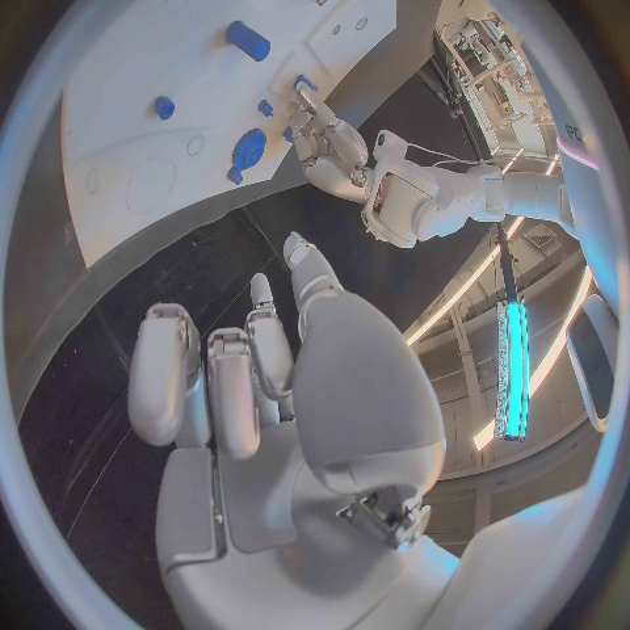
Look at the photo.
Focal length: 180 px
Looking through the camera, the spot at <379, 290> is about 117.8 cm away.
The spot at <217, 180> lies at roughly 23.3 cm from the camera.
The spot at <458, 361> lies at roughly 212.4 cm from the camera.
